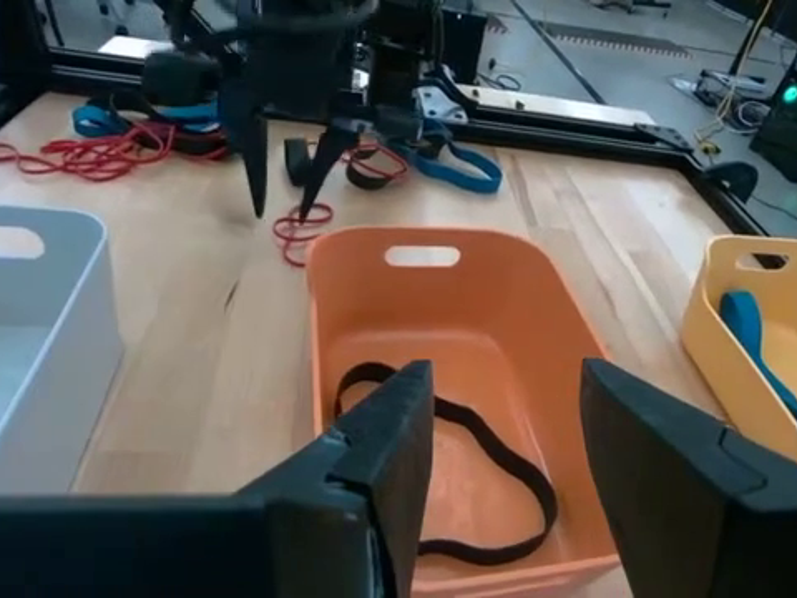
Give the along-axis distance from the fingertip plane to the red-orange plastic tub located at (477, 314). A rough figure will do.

0.24 meters along the approach axis.

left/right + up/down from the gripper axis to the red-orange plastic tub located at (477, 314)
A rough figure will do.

Move the gripper 0.01 meters right and 0.08 meters down.

